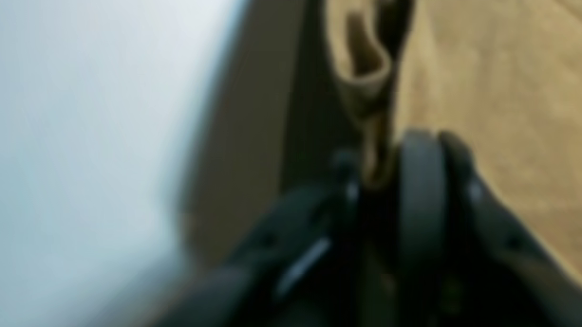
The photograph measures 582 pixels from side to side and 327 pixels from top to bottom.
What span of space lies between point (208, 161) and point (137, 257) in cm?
3.0

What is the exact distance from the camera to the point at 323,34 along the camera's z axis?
0.502 ft

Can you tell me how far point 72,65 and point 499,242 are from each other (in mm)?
103

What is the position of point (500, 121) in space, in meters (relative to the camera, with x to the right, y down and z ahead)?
(0.072, -0.015, 0.169)

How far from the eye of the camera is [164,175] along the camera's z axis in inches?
5.44

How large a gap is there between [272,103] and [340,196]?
0.190 feet

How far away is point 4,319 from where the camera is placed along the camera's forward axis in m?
0.126

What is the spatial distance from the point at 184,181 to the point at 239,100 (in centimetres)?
2.6

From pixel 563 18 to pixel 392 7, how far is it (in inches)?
3.16

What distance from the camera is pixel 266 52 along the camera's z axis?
0.485 feet

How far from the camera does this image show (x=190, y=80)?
141mm

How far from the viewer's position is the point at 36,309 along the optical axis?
0.128m

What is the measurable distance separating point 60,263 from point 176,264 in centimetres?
2.5

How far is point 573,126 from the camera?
0.594 ft

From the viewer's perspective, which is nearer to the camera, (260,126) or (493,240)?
(493,240)

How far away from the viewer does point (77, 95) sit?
0.131 m

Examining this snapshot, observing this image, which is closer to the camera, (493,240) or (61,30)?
(493,240)

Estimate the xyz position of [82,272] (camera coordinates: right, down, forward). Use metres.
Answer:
(-0.048, 0.026, 0.131)

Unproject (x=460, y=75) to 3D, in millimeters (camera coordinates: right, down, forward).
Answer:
(55, -29, 163)

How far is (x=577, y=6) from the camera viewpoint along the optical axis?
183 millimetres
